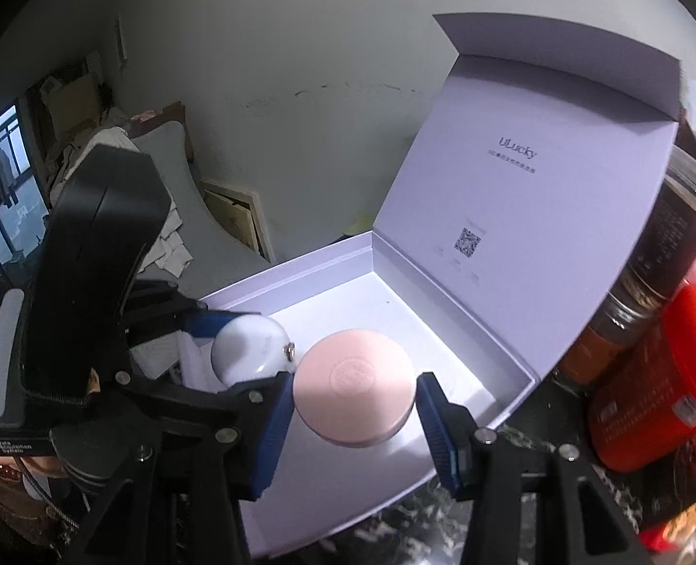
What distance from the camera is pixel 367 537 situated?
0.150 metres

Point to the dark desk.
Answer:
[405,546]

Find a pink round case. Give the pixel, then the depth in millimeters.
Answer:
[355, 394], 107 millimeters

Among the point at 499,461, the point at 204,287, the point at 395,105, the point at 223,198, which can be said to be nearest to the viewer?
the point at 499,461

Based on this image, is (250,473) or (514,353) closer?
(250,473)

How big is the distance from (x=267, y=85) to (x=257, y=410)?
2.143 feet

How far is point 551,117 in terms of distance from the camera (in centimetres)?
16.2

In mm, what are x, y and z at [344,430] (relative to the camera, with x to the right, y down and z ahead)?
(-1, 54, 98)

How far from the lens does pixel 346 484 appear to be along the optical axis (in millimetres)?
182

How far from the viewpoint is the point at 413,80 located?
336 millimetres

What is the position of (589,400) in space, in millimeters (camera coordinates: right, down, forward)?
(228, 107, 191)

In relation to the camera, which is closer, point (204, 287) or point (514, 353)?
point (514, 353)

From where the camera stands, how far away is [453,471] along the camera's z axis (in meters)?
0.063

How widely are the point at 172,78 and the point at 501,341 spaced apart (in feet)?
4.121

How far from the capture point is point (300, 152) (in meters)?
0.579

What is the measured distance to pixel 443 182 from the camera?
0.246 m

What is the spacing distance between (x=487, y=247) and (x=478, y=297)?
0.040 m

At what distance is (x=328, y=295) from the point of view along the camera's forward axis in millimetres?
328

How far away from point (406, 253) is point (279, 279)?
0.127 m
